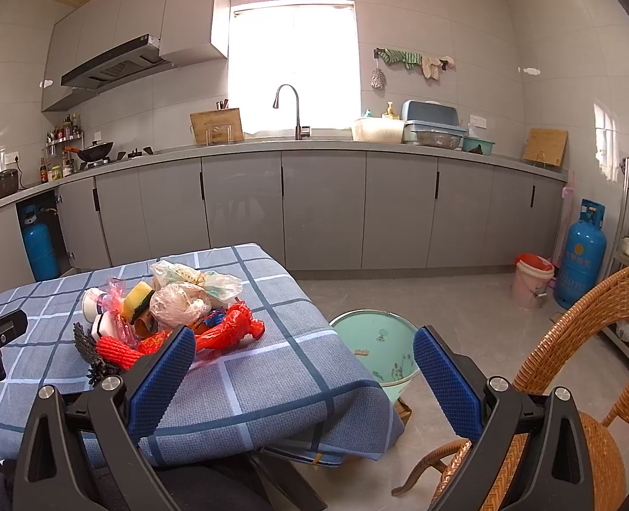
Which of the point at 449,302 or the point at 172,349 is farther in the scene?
the point at 449,302

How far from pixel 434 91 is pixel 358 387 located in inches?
81.29

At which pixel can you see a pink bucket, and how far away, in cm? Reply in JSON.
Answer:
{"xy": [532, 280], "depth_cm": 109.7}

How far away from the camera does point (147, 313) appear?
1.133 ft

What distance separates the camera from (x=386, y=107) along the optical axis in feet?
5.40

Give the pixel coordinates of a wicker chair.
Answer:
(559, 336)

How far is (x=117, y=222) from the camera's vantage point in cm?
135.7

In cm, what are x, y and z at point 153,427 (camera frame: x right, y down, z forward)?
(-5.4, 5.9, 6.6)

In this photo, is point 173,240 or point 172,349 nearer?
point 172,349

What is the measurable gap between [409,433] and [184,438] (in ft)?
2.29

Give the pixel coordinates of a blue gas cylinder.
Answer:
(580, 256)

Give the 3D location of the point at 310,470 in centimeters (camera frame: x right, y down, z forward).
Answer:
(-0.3, 57.6, 55.1)

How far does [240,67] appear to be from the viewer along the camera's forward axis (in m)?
1.52

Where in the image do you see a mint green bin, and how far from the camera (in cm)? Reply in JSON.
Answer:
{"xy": [375, 350], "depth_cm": 63.5}

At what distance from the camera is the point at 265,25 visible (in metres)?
1.39

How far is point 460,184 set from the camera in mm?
1316

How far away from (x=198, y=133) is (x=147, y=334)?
1.64 meters

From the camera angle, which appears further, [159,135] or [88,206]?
[159,135]

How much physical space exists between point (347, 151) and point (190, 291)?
1.10 metres

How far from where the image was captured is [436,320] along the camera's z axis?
1179mm

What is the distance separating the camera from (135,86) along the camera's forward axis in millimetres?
1486
